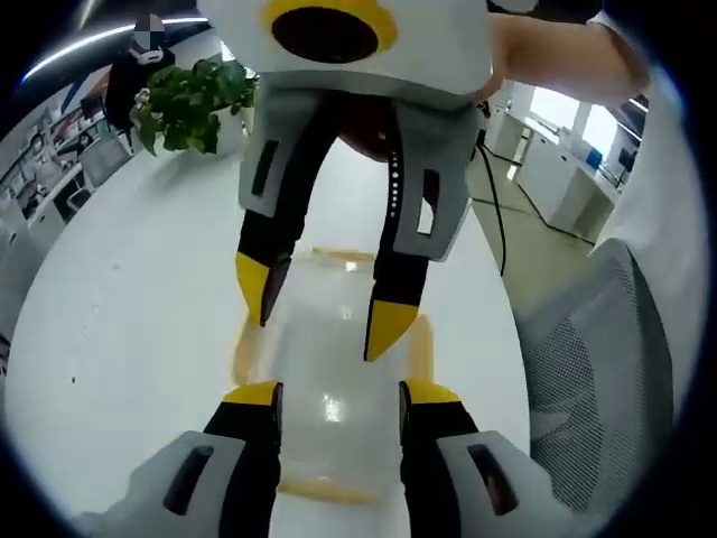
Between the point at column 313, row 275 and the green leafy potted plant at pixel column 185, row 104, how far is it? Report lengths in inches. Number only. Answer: 18.2
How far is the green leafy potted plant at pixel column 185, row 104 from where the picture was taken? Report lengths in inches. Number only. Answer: 11.9
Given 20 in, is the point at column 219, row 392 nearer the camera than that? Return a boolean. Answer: true
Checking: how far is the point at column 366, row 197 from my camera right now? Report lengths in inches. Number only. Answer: 14.8
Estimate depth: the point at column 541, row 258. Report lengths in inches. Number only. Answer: 59.2
